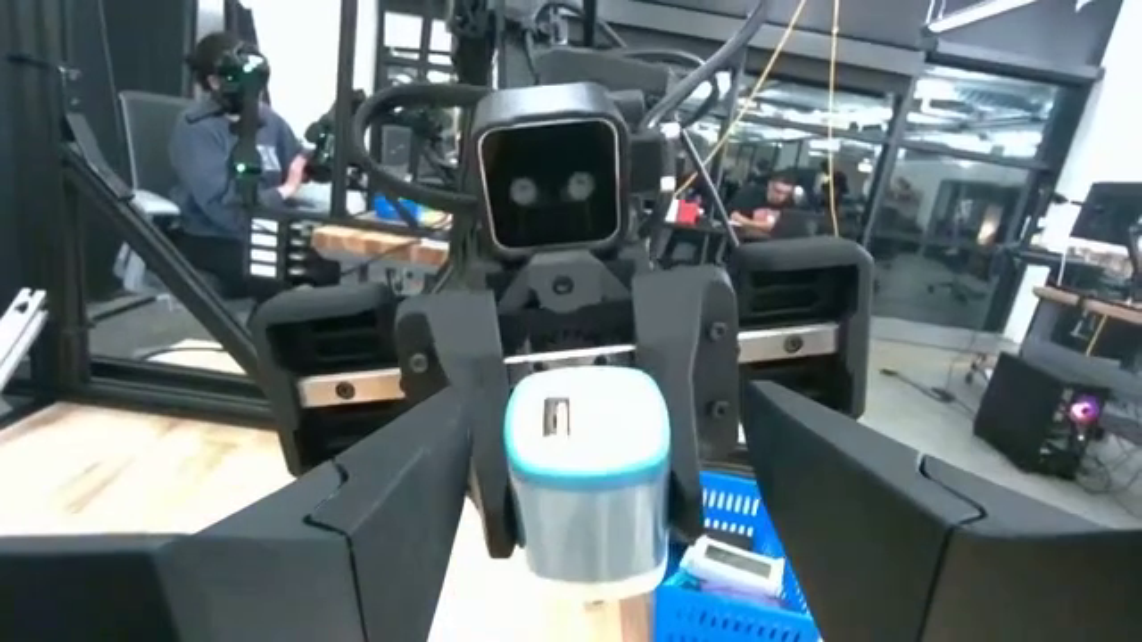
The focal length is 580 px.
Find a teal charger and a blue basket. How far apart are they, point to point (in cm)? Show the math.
Teal charger: pixel (584, 418), depth ~ 10.9 cm
Blue basket: pixel (700, 616), depth ~ 35.7 cm
Difference in the image plane ~ 18.4 cm
Depth difference = 35.7 - 10.9 = 24.8 cm
Distance = sqrt(difference in the image plane**2 + depth difference**2) = sqrt(18.4**2 + 24.8**2) = 30.9 cm
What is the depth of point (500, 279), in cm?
18.4
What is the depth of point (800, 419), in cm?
8.7
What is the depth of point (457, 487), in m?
0.09
